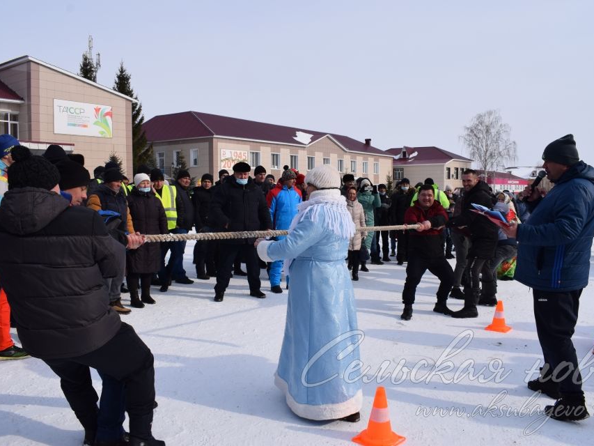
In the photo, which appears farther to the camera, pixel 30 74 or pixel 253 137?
pixel 253 137

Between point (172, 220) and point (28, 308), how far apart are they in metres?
5.74

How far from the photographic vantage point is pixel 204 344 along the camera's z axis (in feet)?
17.2

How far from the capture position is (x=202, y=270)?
9.27 m

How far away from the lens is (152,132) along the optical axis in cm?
4344

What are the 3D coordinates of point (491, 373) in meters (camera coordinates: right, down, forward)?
(1.82, 1.41, 4.48)

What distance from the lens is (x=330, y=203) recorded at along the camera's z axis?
360 cm

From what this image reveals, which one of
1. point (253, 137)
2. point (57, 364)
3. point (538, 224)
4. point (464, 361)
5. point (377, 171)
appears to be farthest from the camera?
point (377, 171)

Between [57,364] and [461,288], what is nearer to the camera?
[57,364]

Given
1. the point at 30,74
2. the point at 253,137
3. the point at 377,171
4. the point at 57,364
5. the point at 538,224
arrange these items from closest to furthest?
the point at 57,364 → the point at 538,224 → the point at 30,74 → the point at 253,137 → the point at 377,171

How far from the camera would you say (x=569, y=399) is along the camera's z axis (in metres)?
3.50

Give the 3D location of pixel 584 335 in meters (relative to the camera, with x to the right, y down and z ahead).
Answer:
(3.42, 1.34, 5.68)

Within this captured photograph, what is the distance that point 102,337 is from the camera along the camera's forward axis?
2618 millimetres

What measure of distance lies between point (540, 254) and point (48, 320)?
336 centimetres

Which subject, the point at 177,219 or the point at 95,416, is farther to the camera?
the point at 177,219

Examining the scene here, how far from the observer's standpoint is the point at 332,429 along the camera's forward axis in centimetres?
339

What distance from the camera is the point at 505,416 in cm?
361

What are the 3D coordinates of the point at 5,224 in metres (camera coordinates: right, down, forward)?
(-1.44, 0.01, 2.37)

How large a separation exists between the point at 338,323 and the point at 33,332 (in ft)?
6.52

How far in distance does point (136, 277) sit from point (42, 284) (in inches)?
183

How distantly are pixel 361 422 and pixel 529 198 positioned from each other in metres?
3.27

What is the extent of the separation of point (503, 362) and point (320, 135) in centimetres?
4413

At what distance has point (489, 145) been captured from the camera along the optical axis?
52.0 meters
